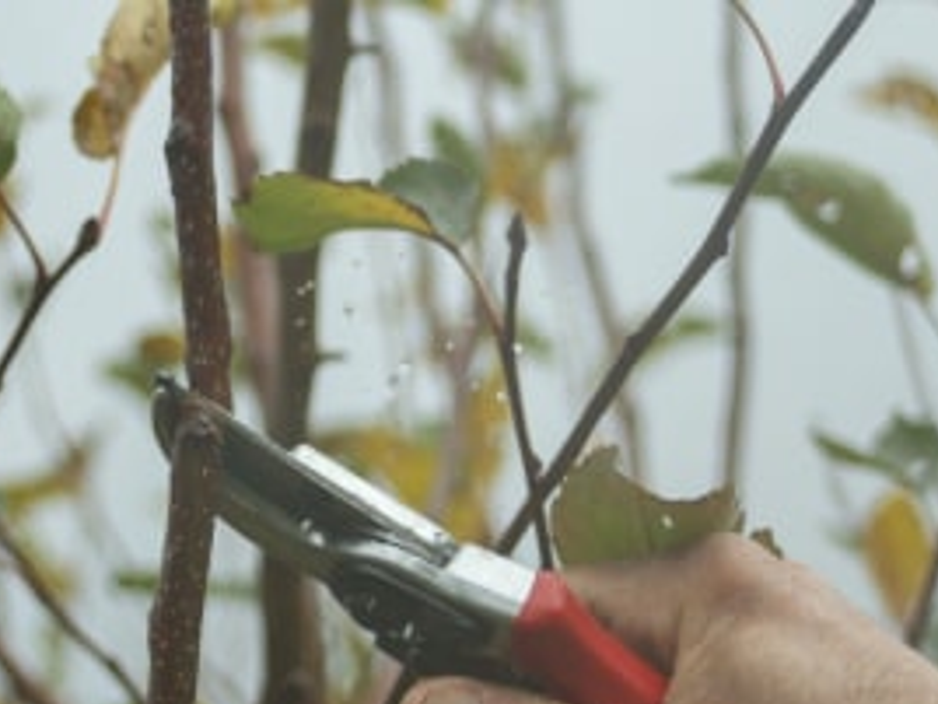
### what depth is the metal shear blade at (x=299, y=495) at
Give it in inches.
22.6 in.

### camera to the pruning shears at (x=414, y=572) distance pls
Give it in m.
0.573 m.

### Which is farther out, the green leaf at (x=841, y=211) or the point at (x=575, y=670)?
The green leaf at (x=841, y=211).

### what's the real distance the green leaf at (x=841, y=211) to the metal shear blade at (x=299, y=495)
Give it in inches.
8.7 in.

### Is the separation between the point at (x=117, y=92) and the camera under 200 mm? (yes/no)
No.

